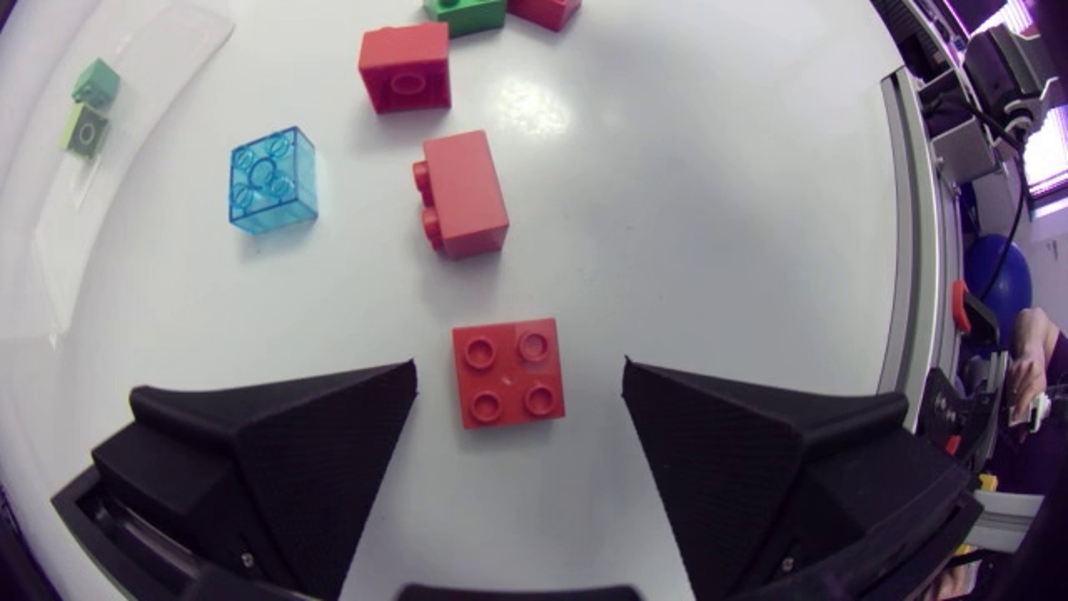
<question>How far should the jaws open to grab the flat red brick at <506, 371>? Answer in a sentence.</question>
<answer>My estimate is 0.031 m.</answer>
